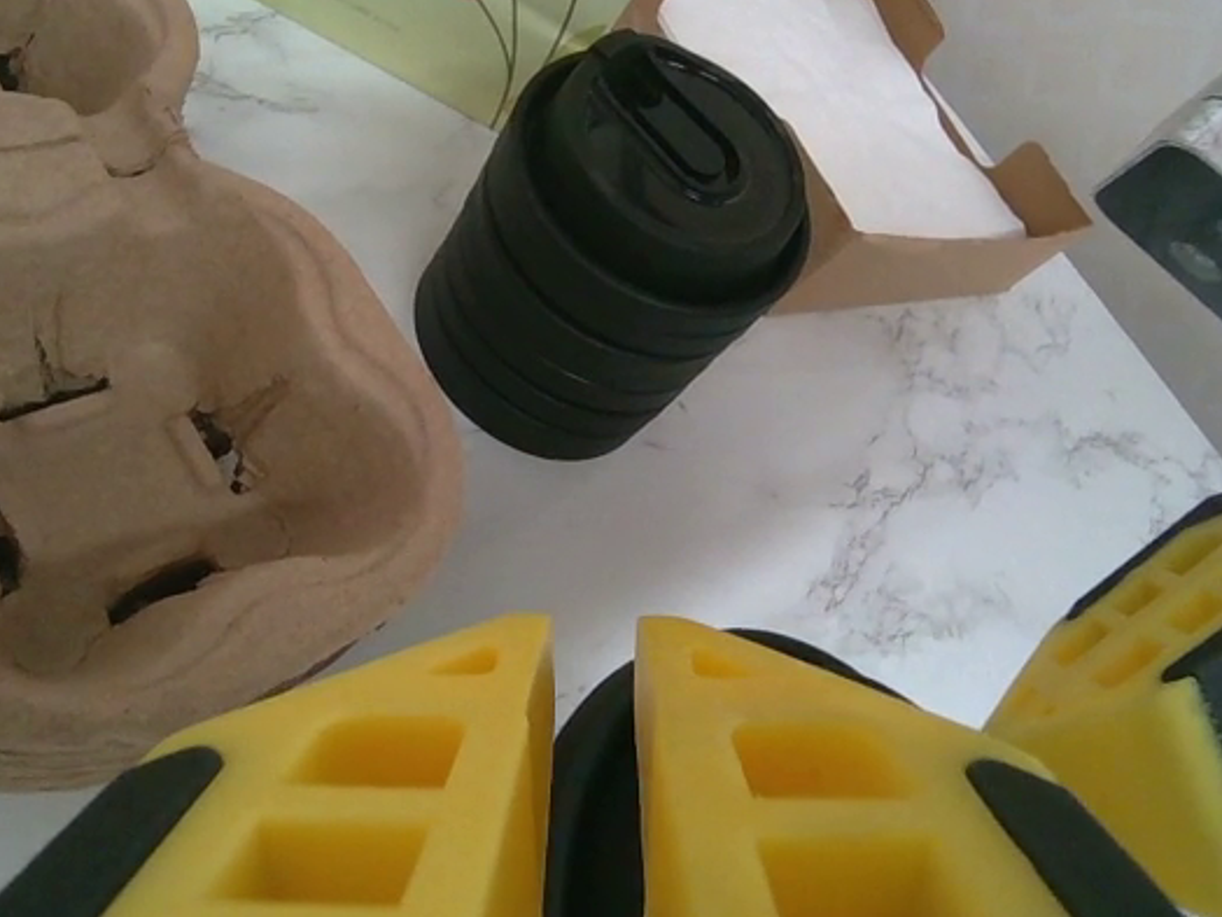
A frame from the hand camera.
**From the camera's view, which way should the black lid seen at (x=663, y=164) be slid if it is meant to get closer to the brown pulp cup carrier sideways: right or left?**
left

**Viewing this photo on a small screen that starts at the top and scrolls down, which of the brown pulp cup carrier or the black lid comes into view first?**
the black lid

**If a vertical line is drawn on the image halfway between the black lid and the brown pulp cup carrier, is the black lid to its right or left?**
right

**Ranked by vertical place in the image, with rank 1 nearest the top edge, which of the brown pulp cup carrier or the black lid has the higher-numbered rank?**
the brown pulp cup carrier

